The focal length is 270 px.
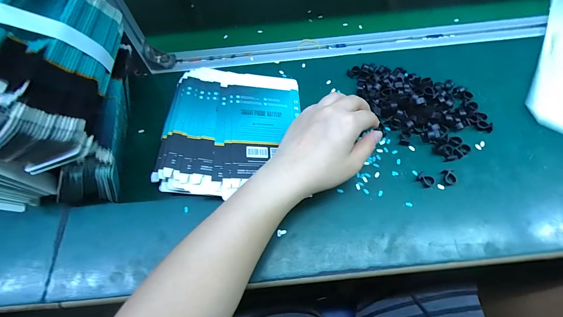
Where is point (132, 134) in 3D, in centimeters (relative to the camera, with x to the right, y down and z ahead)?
(-18.9, -3.1, 33.9)

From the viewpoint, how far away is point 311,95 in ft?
1.202

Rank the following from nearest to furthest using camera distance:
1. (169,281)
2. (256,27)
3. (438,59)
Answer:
(169,281)
(438,59)
(256,27)

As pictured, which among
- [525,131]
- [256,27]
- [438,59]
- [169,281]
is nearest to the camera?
[169,281]

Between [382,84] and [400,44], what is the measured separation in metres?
0.113

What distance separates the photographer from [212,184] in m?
0.289

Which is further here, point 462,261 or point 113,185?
point 113,185

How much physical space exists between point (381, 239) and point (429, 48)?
30.9 cm

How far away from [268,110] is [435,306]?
37.7cm

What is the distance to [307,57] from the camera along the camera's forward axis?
0.399 metres

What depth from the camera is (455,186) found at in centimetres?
30.0

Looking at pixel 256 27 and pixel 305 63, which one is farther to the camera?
pixel 256 27

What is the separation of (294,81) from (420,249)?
257mm

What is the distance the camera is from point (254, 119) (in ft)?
1.087

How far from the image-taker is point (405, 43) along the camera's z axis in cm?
41.0

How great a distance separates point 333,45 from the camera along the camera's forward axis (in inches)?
16.26

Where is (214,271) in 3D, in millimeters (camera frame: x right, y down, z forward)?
(-55, 93, 220)

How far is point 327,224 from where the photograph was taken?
290mm

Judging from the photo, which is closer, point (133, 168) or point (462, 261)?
point (462, 261)

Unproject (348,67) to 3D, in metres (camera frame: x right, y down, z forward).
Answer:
(0.097, -0.132, 0.387)

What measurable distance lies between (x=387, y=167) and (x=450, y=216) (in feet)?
0.267

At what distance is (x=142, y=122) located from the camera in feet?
1.182

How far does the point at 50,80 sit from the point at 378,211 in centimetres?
32.4
